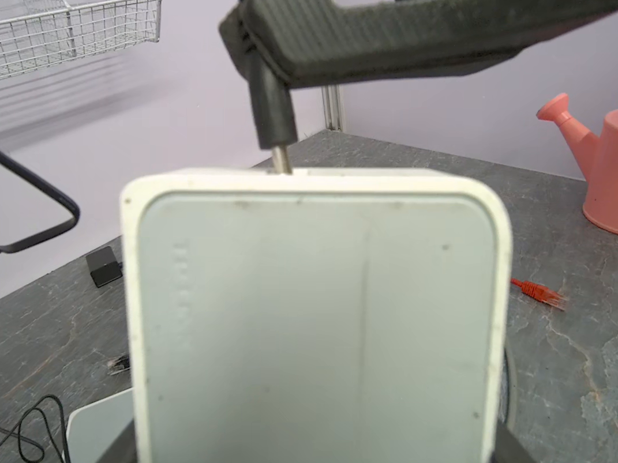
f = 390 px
Depth reading at the white network switch at pixel (314,346)?
=> The camera is 2.7 inches from the white network switch at pixel (314,346).
Which would the camera see as farther away: the spot at (378,157) or the spot at (311,187)?
=> The spot at (378,157), it's more distant.
Tell me how far into the scene the spot at (67,175) sits, measured from the camera.
=> Maybe 23.0 inches.
I want to know how far the spot at (414,441) is from the camera.
=> Roughly 2.8 inches from the viewpoint.
Guess how far the spot at (341,269) is from the lens.
=> The depth is 2.6 inches.
Could you estimate how far the spot at (227,279) is from the camera?
=> Depth: 2.7 inches.
I'd like the distance from the camera to the spot at (210,424).
=> It's 2.8 inches away.
